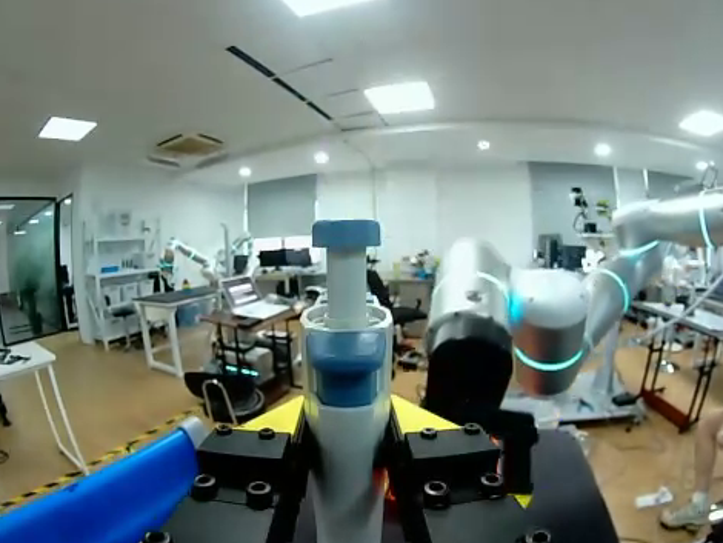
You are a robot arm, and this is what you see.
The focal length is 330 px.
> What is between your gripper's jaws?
A white and blue cylindrical object
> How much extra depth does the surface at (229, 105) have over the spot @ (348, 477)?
2.65 metres
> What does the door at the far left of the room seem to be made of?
It seems to be made of glass with a dark frame.
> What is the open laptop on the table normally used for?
Computing work
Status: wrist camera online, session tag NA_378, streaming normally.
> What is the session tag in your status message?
The session tag is NA_378.
